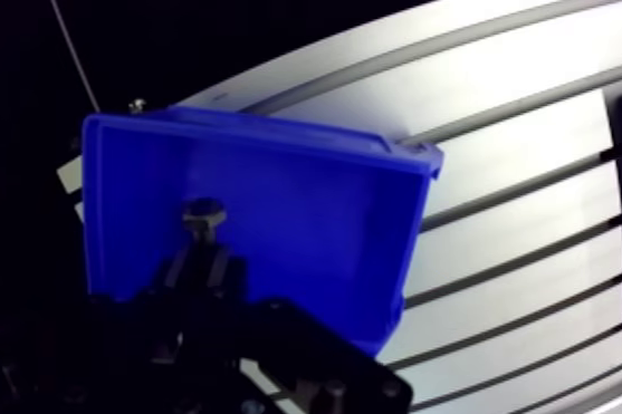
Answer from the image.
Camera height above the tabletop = 245 mm.
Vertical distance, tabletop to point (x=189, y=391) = 179 mm.
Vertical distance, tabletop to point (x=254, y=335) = 143 mm.
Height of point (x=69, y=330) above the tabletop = 158 mm.
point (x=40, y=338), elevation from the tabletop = 166 mm.
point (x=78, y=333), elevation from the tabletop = 158 mm.
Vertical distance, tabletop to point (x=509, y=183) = 0 mm.
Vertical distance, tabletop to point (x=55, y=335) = 163 mm.
